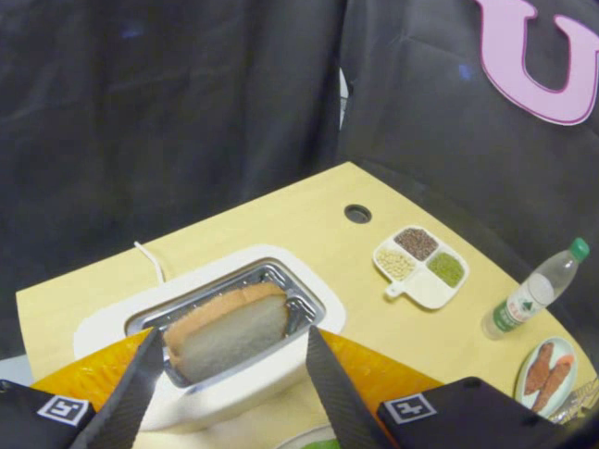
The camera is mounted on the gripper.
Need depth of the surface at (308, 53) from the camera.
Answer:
59.3 cm
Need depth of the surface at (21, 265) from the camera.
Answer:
50.8 cm
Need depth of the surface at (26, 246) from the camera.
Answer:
49.6 cm
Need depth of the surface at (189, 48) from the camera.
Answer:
47.9 cm
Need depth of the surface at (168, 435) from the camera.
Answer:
24.5 cm
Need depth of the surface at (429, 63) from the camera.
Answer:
50.0 cm
